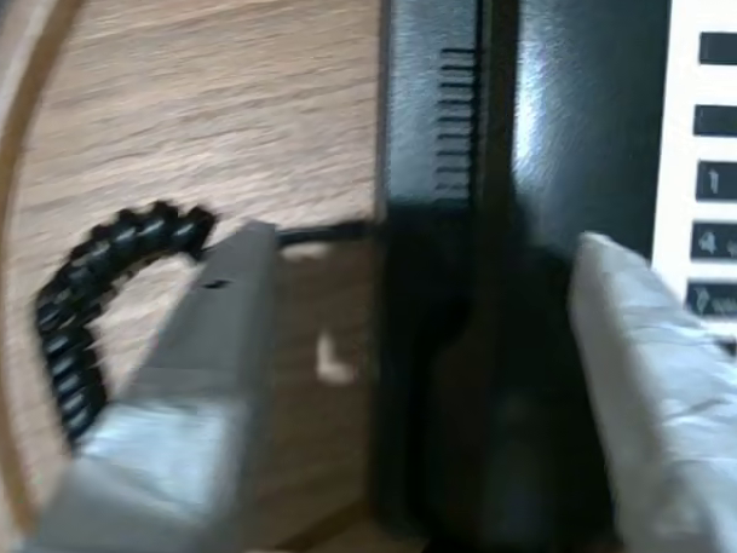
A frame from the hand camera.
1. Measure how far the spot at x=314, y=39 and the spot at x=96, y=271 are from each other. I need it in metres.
0.097
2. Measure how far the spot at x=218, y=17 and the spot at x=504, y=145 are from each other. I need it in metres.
0.115
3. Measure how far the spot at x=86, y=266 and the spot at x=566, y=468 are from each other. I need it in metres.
0.143
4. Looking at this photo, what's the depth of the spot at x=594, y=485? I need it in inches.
7.1
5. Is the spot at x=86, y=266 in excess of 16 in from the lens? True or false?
false
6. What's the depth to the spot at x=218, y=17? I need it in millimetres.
242
